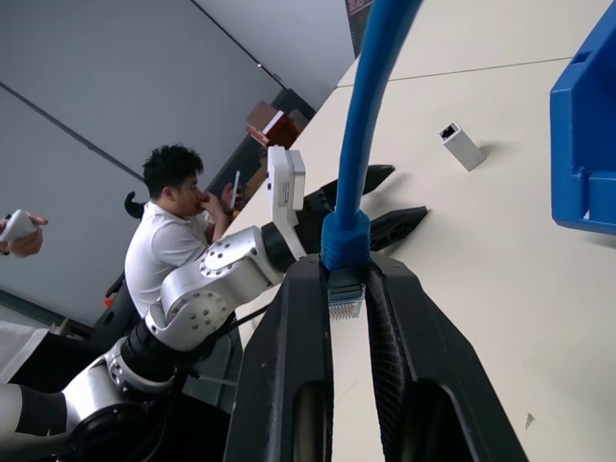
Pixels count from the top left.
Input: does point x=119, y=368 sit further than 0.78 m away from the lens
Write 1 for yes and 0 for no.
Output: 0
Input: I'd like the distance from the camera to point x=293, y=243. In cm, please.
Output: 29.2
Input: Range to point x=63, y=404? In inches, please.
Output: 12.3
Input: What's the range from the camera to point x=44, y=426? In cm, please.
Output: 28.6
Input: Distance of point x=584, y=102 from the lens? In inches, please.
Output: 6.0
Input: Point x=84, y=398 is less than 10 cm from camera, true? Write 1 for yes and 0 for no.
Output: 0
